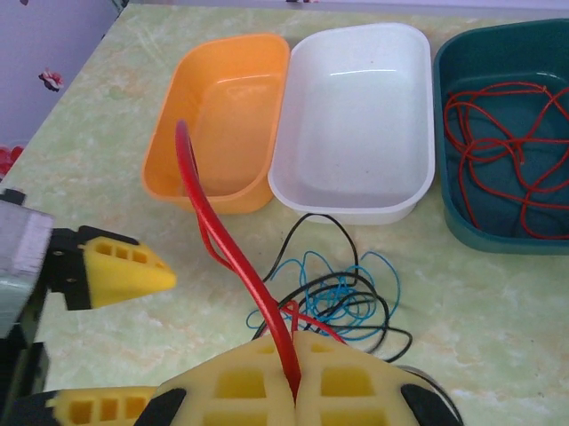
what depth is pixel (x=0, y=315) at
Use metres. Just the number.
0.146
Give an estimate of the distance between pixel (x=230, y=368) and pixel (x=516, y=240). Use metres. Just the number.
0.285
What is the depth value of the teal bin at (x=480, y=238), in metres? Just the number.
0.290
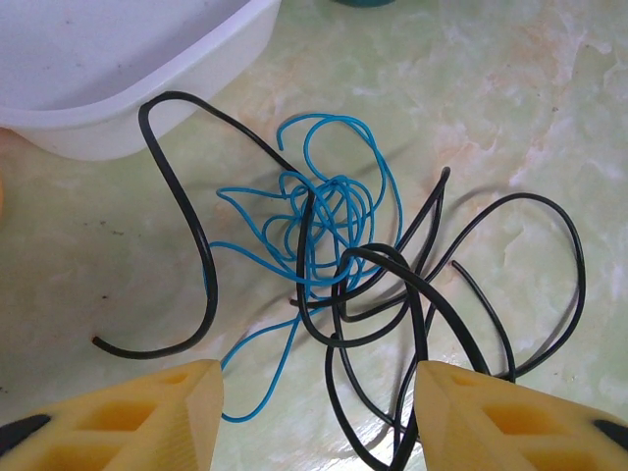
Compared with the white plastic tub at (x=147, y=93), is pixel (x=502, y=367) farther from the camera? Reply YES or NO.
YES
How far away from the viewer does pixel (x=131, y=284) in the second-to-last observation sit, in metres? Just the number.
0.239
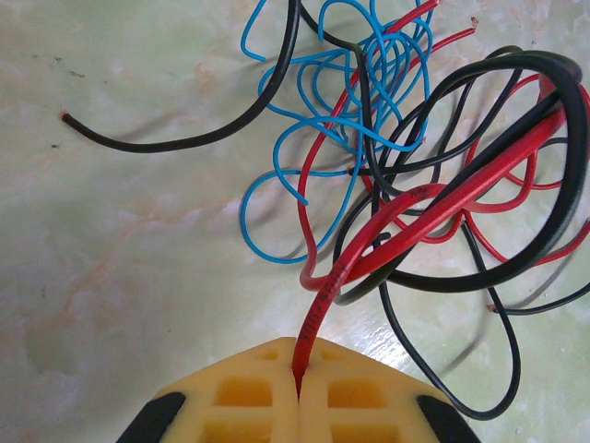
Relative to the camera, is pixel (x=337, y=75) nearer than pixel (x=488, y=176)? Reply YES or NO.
NO
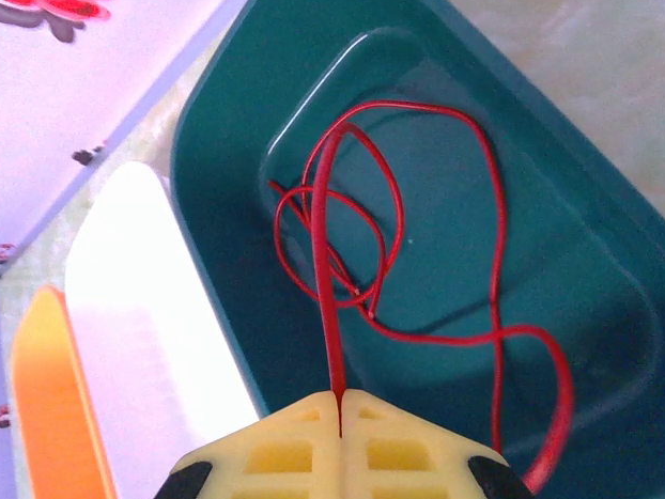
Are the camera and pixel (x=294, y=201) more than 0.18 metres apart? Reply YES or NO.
YES
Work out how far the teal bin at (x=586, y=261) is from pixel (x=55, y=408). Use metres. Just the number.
0.477
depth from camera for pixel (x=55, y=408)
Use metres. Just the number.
0.411
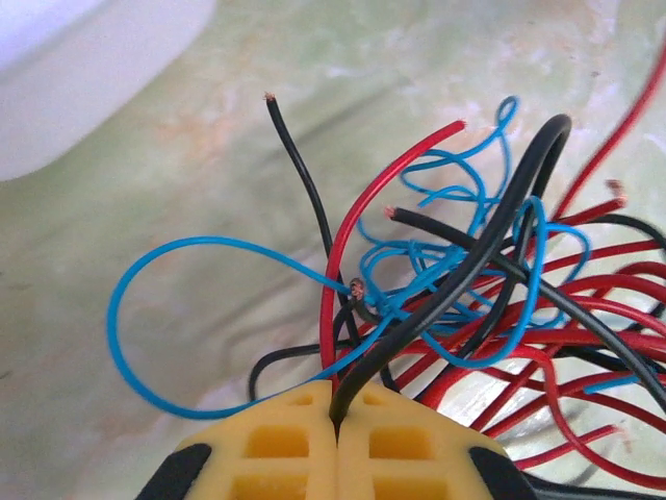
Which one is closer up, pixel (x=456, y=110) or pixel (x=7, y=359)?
pixel (x=7, y=359)
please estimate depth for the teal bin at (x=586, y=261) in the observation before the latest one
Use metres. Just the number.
0.164
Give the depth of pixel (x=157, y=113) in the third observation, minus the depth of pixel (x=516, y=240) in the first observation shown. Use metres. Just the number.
-0.130
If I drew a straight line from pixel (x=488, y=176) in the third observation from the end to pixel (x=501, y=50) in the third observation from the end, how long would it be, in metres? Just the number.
0.212
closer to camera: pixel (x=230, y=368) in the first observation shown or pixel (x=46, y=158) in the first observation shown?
pixel (x=230, y=368) in the first observation shown
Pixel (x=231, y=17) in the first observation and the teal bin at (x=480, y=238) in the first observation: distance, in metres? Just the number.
0.531
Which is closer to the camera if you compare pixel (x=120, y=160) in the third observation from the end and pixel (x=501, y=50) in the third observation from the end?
pixel (x=120, y=160) in the third observation from the end
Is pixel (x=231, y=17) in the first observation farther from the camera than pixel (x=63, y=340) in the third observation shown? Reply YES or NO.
YES
